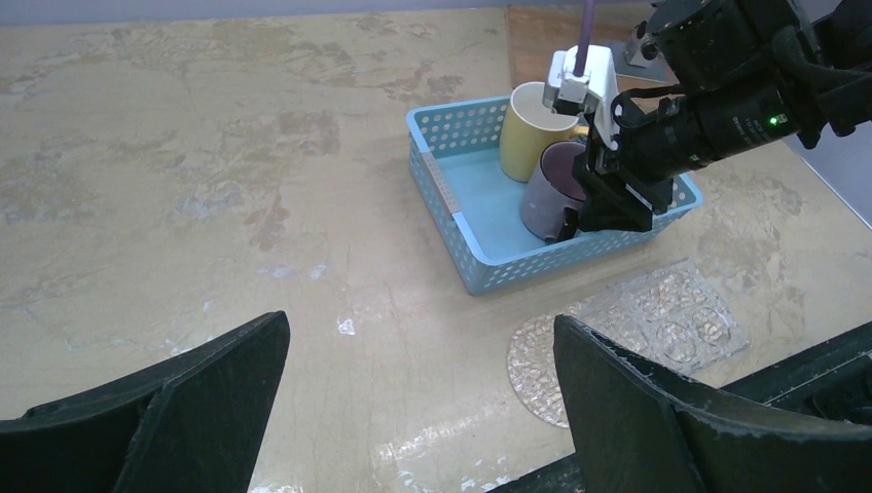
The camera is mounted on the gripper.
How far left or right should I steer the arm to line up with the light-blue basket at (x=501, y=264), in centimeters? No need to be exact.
Right by 6 centimeters.
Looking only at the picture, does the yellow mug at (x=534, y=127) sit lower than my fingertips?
No.
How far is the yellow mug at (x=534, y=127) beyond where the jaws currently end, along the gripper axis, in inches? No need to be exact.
14 inches.
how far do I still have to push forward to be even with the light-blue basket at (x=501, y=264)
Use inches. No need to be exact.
7 inches.
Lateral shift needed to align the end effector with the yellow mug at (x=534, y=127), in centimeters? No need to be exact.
Right by 11 centimeters.
